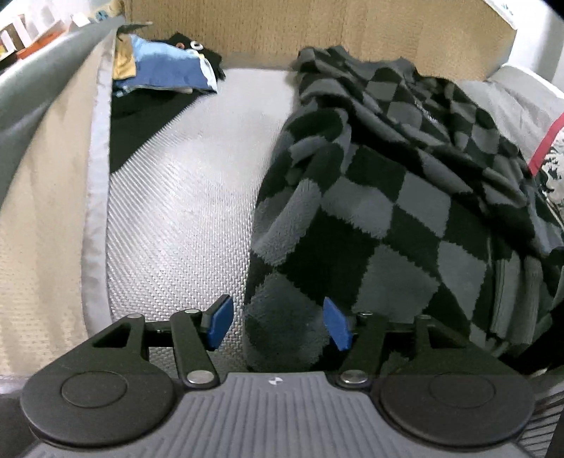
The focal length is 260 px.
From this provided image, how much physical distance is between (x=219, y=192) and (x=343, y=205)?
0.120 meters

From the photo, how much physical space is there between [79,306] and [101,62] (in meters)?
0.346

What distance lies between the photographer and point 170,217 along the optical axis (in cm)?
23.1

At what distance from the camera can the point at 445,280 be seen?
194 mm

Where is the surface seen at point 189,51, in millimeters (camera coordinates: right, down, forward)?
(-175, -362, 396)

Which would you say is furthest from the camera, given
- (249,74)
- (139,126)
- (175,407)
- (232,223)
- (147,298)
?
(249,74)

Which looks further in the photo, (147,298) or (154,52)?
(154,52)

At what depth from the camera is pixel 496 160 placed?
1.005ft

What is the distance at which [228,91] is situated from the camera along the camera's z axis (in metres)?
0.400

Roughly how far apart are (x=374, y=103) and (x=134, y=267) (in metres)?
0.350

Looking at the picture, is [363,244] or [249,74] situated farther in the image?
[249,74]

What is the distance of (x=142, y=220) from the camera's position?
227mm

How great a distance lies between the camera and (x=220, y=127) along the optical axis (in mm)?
324

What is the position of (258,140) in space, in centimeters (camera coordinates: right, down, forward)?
(-2.5, -11.9, 31.0)

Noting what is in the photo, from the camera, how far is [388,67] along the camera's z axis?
456 mm

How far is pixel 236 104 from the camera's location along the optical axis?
14.53 inches

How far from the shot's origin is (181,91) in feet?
1.174

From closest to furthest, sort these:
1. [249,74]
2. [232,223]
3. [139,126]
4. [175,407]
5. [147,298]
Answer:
[175,407] → [147,298] → [232,223] → [139,126] → [249,74]

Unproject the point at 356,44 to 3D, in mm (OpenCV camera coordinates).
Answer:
(188, -464, 487)

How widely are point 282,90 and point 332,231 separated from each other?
0.337m

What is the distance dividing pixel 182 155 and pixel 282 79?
11.23 inches

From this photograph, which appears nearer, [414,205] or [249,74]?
[414,205]

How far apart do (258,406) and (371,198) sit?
0.215 metres
